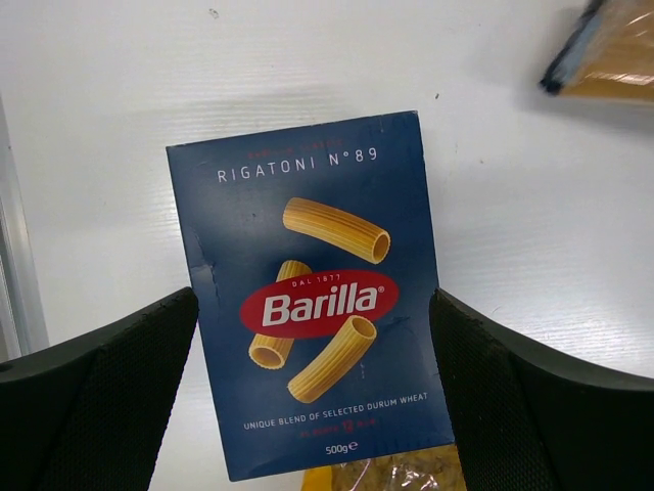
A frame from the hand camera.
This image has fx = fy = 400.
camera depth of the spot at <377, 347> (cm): 22.6
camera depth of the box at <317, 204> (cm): 21.6
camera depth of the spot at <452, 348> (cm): 11.6
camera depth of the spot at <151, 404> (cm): 11.3
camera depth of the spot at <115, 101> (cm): 28.2
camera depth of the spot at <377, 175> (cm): 21.8
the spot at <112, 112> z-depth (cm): 28.3
